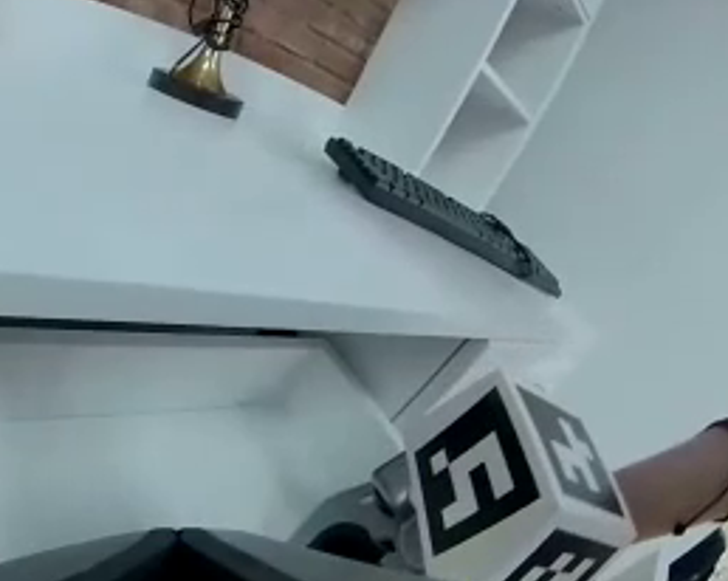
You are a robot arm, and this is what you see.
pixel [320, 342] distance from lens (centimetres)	40.7
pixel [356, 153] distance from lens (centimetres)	51.7
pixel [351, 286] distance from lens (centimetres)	21.8
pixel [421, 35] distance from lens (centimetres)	77.8
